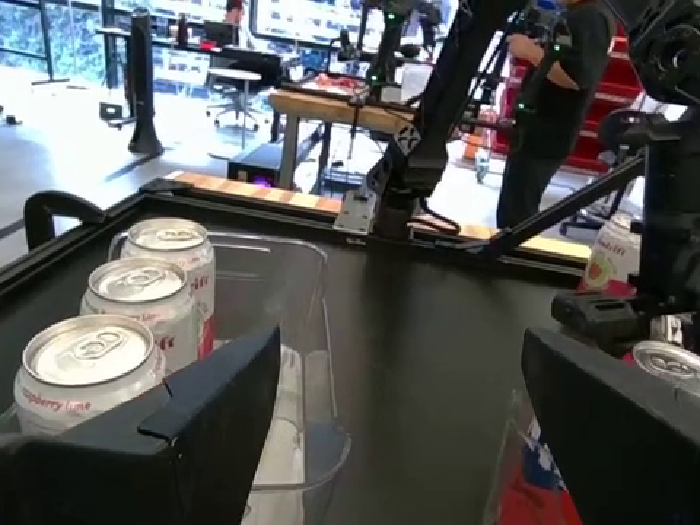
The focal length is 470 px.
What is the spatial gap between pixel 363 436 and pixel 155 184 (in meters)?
0.554

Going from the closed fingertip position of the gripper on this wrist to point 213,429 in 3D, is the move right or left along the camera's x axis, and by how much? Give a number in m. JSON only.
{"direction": "left", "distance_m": 0.033}

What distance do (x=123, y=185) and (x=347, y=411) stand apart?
2.970m

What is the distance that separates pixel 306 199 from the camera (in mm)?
828

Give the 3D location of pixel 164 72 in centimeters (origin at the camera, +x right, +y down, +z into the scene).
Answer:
(-148.0, -151.3, 378.1)

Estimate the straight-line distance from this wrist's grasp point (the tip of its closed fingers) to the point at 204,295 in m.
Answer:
0.270

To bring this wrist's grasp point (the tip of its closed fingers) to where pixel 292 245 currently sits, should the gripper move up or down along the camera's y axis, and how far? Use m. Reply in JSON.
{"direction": "up", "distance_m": 0.035}

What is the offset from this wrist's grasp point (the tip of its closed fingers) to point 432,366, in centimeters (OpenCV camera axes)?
(7.0, 8.4, 36.0)

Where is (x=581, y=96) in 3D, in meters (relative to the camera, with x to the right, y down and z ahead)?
(0.934, -0.669, 1.888)

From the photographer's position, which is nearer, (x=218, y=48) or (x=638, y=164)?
(x=638, y=164)

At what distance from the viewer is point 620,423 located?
71 mm

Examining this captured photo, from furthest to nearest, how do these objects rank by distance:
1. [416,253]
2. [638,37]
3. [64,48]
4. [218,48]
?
[64,48], [218,48], [416,253], [638,37]

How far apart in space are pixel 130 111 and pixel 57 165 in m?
0.768

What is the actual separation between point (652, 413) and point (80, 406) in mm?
218

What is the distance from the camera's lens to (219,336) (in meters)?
0.443

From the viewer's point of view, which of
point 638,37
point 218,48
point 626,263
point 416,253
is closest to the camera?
point 638,37

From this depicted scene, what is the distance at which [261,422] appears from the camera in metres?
0.093

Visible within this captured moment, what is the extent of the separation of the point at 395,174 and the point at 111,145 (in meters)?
3.560

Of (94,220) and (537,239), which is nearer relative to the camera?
(94,220)

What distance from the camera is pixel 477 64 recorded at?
53.7 cm

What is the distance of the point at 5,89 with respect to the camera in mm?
4053

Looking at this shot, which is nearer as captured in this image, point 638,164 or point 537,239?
point 638,164

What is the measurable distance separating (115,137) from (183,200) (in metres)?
3.530

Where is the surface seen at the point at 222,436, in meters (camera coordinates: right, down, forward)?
(-0.020, 0.027, 0.074)

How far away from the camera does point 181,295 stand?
29.3 centimetres

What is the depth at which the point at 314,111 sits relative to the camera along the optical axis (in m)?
1.962

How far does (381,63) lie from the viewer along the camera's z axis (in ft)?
6.710
